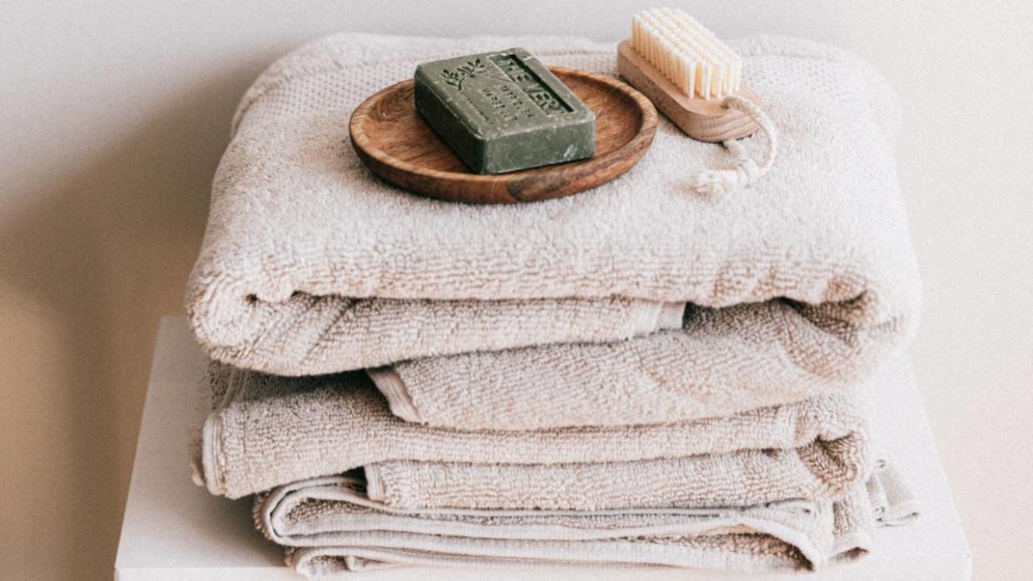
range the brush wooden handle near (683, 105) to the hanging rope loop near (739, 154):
4.2 cm
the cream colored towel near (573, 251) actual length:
31.1 cm
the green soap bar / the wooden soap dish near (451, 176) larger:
The wooden soap dish
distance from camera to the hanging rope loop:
79.4 cm
